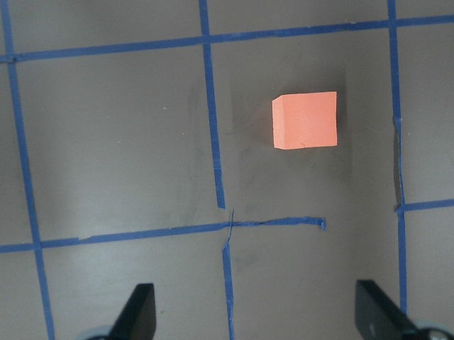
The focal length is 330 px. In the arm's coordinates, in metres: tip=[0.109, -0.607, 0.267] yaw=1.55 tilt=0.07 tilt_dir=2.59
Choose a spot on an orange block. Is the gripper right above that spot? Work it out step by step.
Orange block: pixel (303, 116)
Going straight down, the gripper lands at: (232, 207)
Gap right in the picture ≈ 0.078 m
Gap up in the picture ≈ 0.108 m
Picture right, in the arm's axes = (cos(yaw), sin(yaw)) = (cos(1.55), sin(1.55)) = (0.021, 1.000)
Picture up, in the arm's axes = (-sin(yaw), cos(yaw)) = (-1.000, 0.021)
Move = gap right * picture right + gap up * picture up = 0.078 * (0.021, 1.000) + 0.108 * (-1.000, 0.021) = (-0.106, 0.080) m
Goal = tip + move = (0.109, -0.607) + (-0.106, 0.080) = (0.003, -0.527) m
Distance to move = sqrt((-0.106)^2 + 0.080^2) = 0.133 m
Lined up (within 0.02 m)? 0.133 >= 0.02, so no
